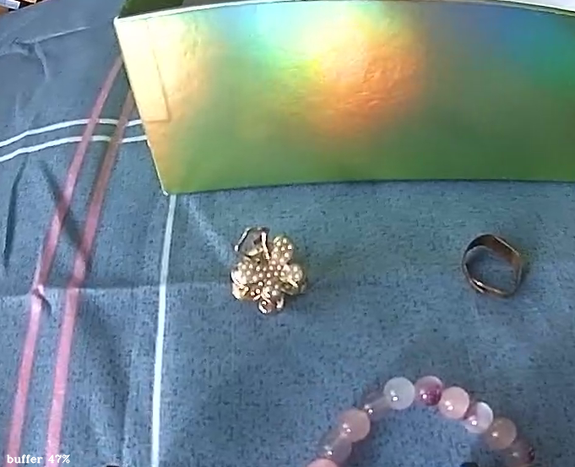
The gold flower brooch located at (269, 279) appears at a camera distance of 6 inches.
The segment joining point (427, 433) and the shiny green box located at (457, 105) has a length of 4 inches.
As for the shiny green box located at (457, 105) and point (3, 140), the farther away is point (3, 140).
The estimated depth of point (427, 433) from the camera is 5 inches.
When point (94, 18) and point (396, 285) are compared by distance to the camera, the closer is point (396, 285).
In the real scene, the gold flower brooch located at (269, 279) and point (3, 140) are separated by 7 inches, point to point.
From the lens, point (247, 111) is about 6 inches away.
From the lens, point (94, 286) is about 6 inches away.
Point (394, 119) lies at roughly 7 inches from the camera.
